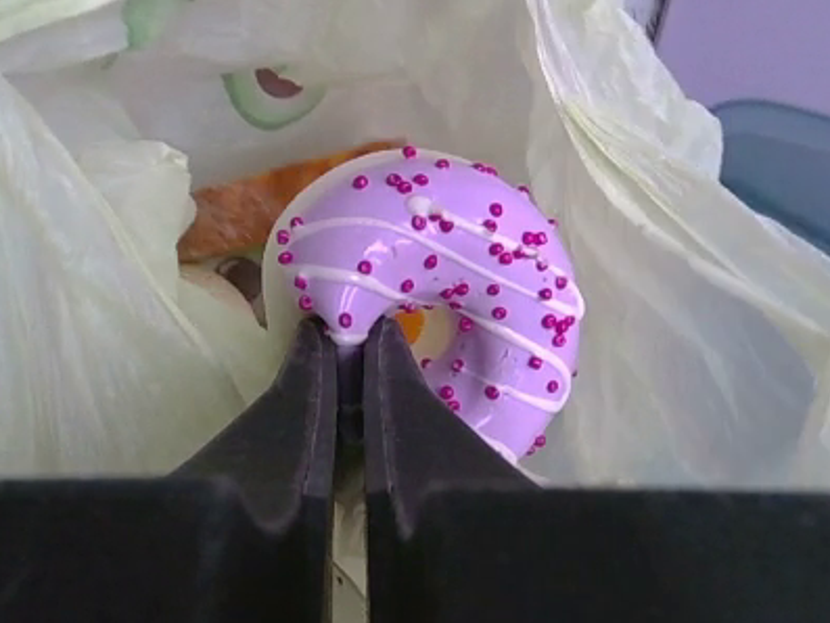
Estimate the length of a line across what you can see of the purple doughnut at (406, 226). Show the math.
Actual span ≈ 5.9 cm
Edge pixels: (311, 186), (575, 363)
Apparent span = √((575 - 311)² + (363 - 186)²) = 318 px
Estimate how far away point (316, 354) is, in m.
0.122
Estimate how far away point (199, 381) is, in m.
0.142
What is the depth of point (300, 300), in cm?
13.6
